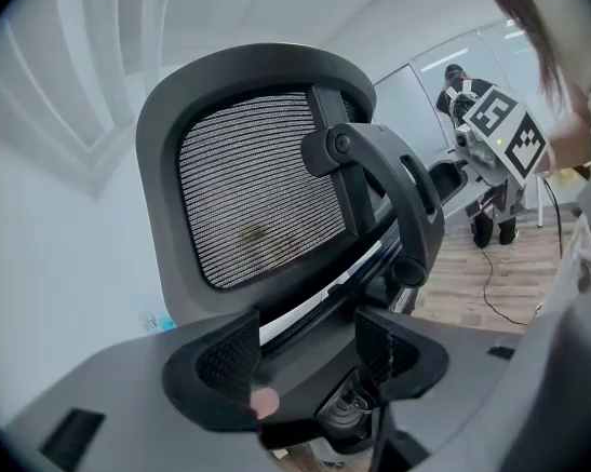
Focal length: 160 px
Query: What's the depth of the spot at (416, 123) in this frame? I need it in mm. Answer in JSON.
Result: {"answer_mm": 1563}
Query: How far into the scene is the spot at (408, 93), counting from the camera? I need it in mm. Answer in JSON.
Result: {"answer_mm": 1401}
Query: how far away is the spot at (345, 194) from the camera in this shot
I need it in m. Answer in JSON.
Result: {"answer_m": 0.112}
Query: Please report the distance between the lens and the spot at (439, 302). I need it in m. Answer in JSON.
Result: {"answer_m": 0.928}
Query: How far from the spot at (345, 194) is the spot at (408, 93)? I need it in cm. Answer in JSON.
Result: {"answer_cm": 266.7}
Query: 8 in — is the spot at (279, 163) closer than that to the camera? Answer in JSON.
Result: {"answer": true}
